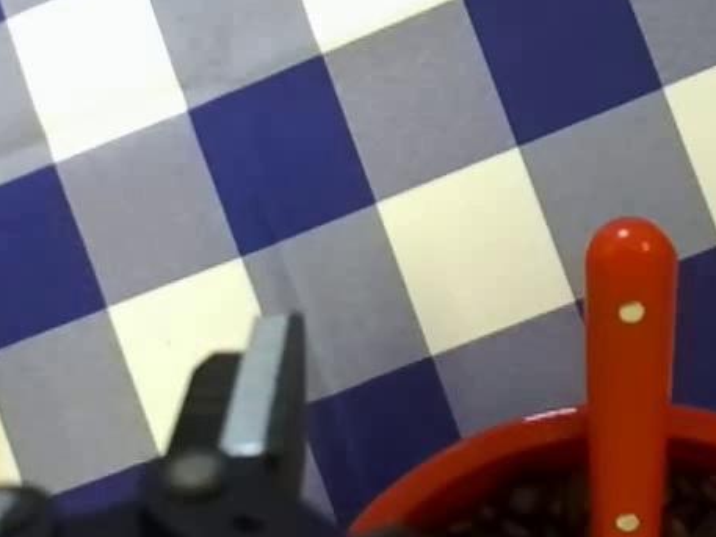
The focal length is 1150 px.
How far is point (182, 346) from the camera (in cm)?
32.2
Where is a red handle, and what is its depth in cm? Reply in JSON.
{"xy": [629, 254], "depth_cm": 22.0}
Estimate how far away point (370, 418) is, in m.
0.314
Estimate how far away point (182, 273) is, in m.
0.322
